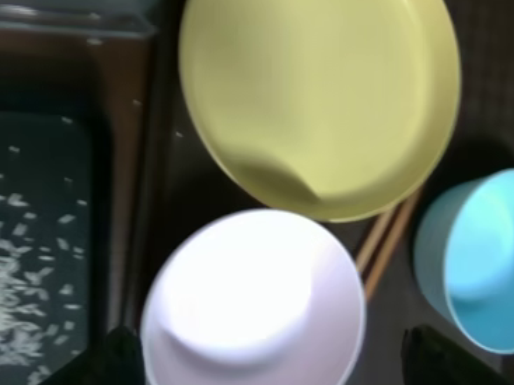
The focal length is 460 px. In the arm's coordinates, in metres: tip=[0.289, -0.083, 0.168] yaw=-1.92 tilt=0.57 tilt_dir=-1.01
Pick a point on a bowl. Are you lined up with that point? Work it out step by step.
Bowl: at (497, 255)
Where the gripper would land: (169, 257)
Gap right in the picture ≈ 0.254 m
Gap up in the picture ≈ -0.018 m
Picture right, in the arm's axes = (cos(yaw), sin(yaw)) = (cos(-1.92), sin(-1.92)) = (-0.342, -0.940)
Picture up, in the arm's axes = (-sin(yaw), cos(yaw)) = (0.940, -0.342)
Move = gap right × picture right + gap up × picture up = 0.254 × (-0.342, -0.940) + (-0.018) × (0.940, -0.342) = (-0.104, -0.233) m
Target = tip + move = (0.289, -0.083) + (-0.104, -0.233) = (0.185, -0.316) m
Length of the move = √((-0.104)² + (-0.233)²) = 0.255 m
Lined up (within 0.02 m)? 0.255 ≥ 0.02, so no
